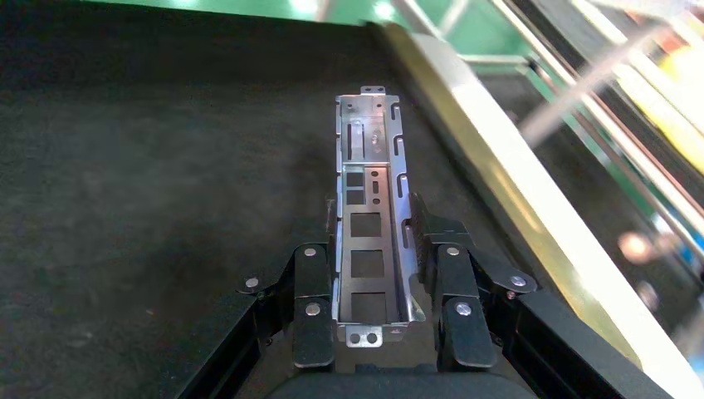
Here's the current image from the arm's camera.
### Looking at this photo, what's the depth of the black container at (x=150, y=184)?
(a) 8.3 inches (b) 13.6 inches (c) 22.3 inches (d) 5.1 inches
a

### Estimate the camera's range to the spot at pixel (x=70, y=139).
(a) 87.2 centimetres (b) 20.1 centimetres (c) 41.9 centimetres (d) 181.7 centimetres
b

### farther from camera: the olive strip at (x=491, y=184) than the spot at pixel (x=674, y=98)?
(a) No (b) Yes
a

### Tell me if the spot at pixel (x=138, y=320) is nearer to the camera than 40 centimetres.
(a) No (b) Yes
b

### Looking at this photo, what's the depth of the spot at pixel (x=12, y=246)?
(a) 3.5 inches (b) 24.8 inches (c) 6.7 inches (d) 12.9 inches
c

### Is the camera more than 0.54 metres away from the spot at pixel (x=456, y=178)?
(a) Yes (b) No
b

